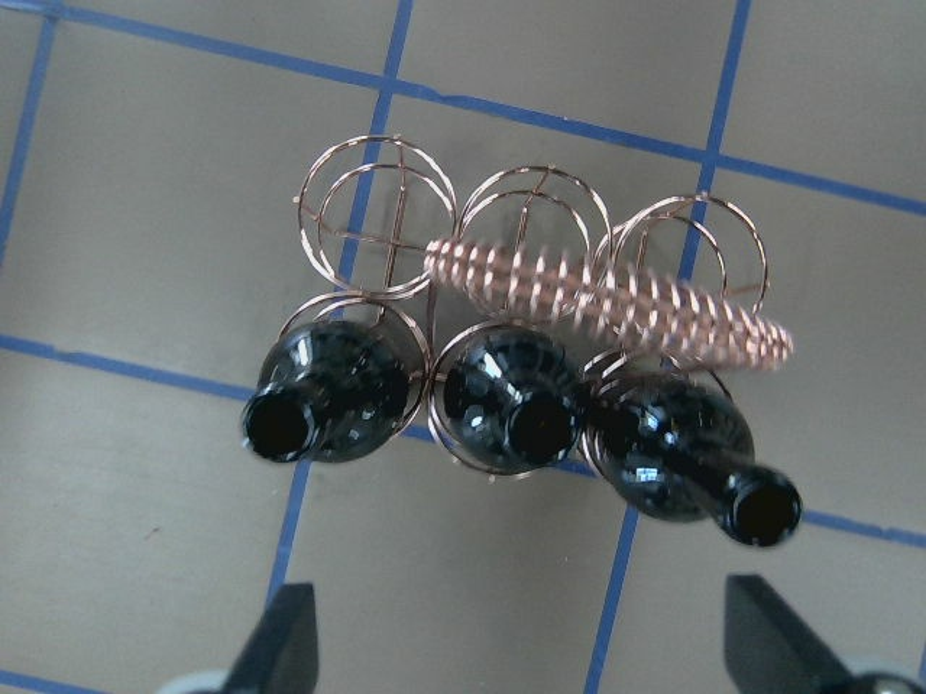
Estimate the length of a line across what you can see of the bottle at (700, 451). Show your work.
Real size ≈ 6.4 cm
Edges: (670, 520), (725, 397)
Size in the image = √((725 − 670)² + (520 − 397)²) = 135 px
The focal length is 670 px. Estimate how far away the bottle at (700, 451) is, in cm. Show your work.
Distance = focal length × real size ÷ size in the image = 670 × 6.4 ÷ 135 = 31.8 cm
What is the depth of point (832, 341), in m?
0.485
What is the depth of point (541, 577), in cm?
48.4
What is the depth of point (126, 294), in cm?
47.7
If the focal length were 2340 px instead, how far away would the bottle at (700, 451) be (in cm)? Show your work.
Distance = focal length × real size ÷ size in the image = 2340 × 6.4 ÷ 135 = 110.9 cm
